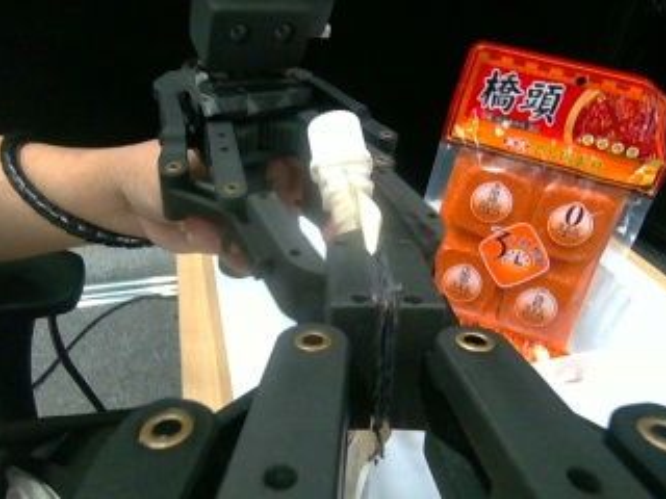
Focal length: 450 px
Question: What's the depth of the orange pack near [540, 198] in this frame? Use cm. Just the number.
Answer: 39.6

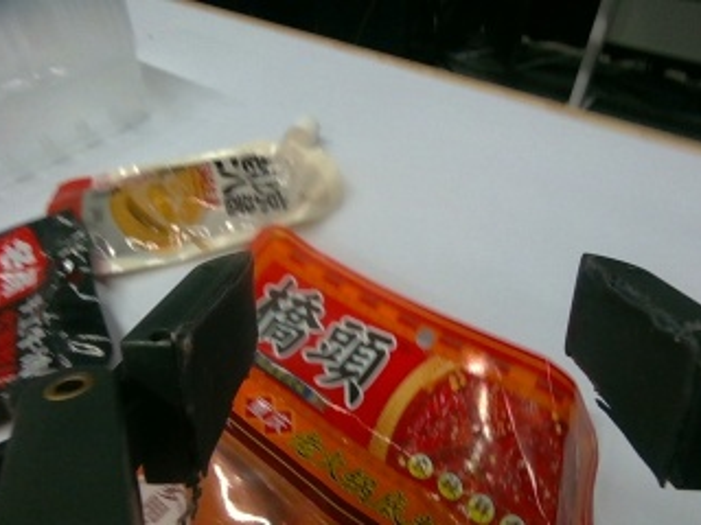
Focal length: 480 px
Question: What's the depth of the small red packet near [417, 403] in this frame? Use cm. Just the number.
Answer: 17.5

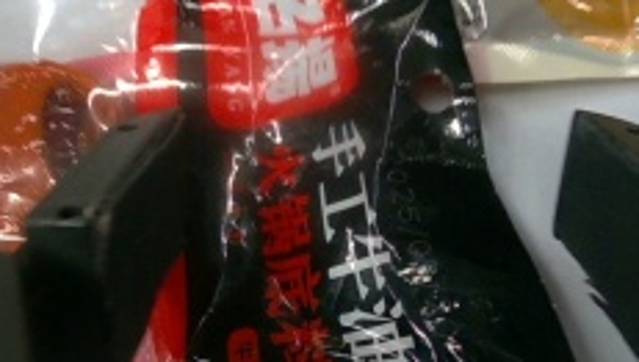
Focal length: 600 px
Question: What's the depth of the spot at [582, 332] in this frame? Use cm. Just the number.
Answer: 10.7

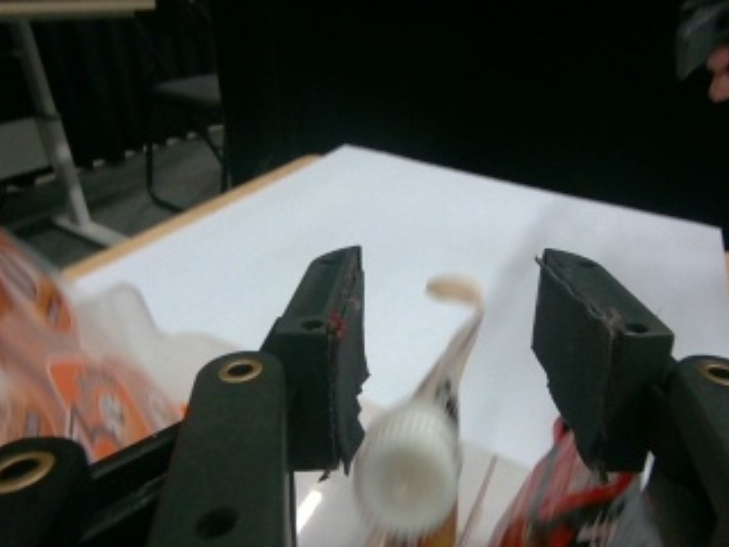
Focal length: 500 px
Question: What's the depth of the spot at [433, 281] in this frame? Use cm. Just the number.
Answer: 43.4

